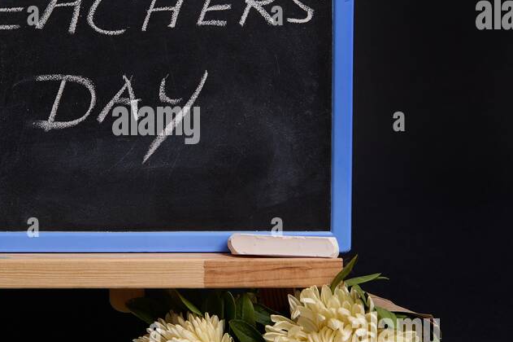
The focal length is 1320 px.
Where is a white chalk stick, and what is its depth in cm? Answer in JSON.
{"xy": [284, 245], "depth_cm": 87.7}
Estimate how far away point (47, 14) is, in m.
0.89
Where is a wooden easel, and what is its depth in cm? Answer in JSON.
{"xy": [99, 267], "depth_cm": 86.3}
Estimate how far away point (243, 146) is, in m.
0.90
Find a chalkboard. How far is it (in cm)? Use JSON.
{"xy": [119, 84], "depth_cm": 89.9}
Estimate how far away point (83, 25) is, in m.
0.90
